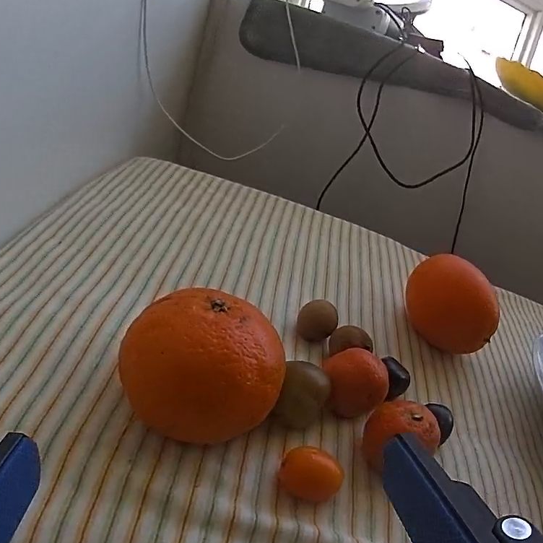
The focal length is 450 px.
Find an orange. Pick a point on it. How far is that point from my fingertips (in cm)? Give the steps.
Where the fingertips would meet: pixel (210, 428), depth ≈ 13.1 cm
Orange: pixel (202, 357), depth ≈ 16.9 cm
Ahead = object depth - fingertip depth = 16.9 - 13.1 = 3.8 cm
Right of the fingertips ≈ -0.3 cm
Down from the fingertips ≈ -1.8 cm
Total distance = sqrt(ahead^2 + right^2 + down^2) = sqrt(3.8^2 + (-0.3)^2 + (-1.8)^2) = 4.2 cm
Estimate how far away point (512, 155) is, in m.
0.468
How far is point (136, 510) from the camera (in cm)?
16.1
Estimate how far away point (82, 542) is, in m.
0.146
